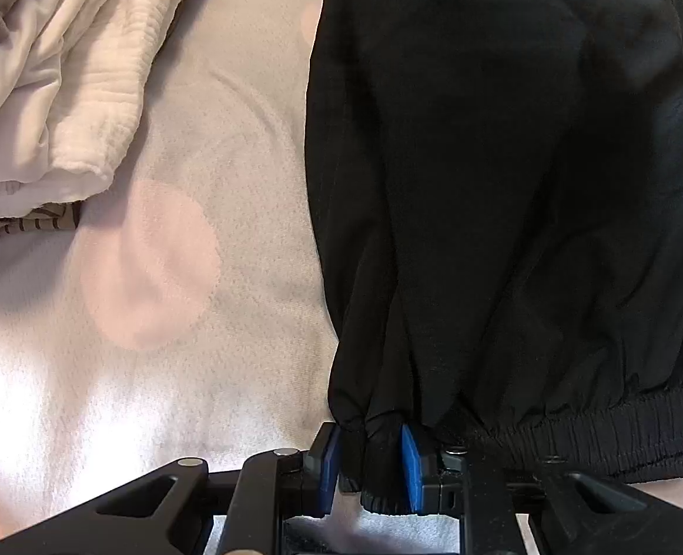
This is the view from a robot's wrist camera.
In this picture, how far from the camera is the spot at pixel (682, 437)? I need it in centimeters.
13.5
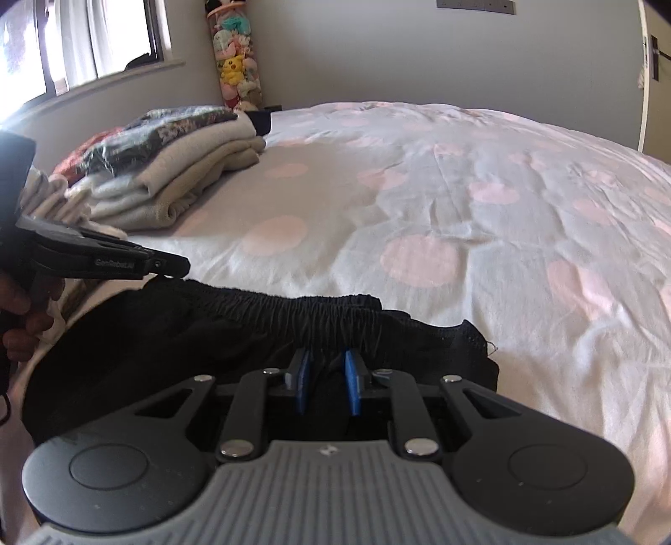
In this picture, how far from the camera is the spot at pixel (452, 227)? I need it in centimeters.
29.5
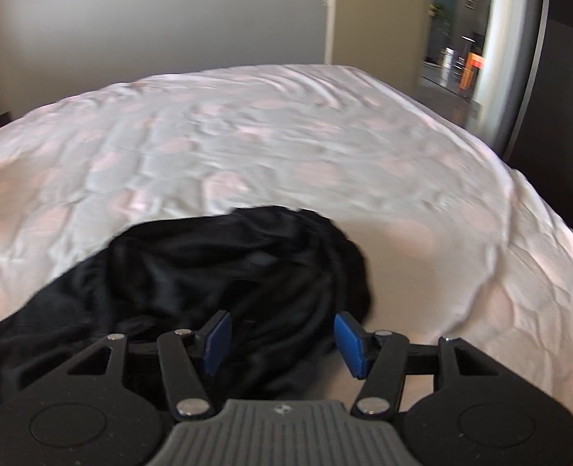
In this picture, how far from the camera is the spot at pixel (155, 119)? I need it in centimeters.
66.5
